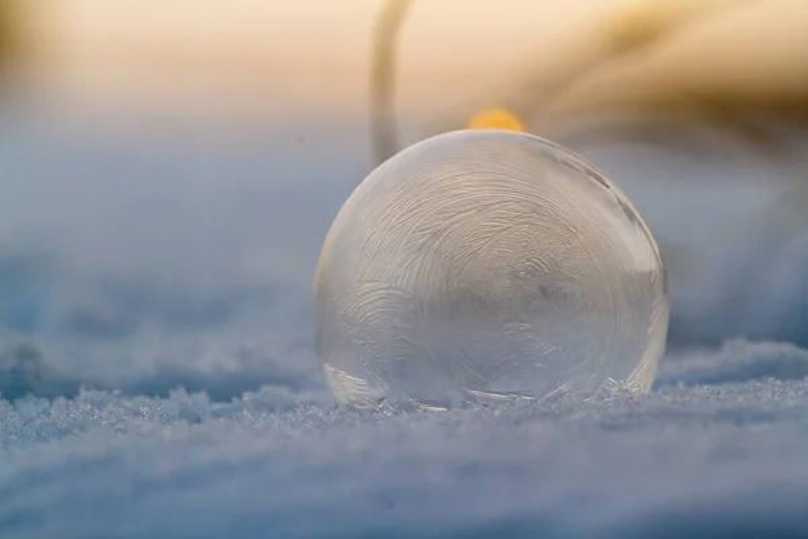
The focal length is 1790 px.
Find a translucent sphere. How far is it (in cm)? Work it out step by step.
Pixel: (486, 278)
Edges: (314, 286), (664, 272)
Apparent size = sqrt((664 - 314)^2 + (286 - 272)^2) = 350 px
Real size ≈ 4.4 cm
Depth = focal length * real size / apparent size = 1790 * 4.4 / 350 = 22.5 cm
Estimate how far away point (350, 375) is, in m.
0.230
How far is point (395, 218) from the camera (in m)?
0.228
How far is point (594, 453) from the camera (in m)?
0.201
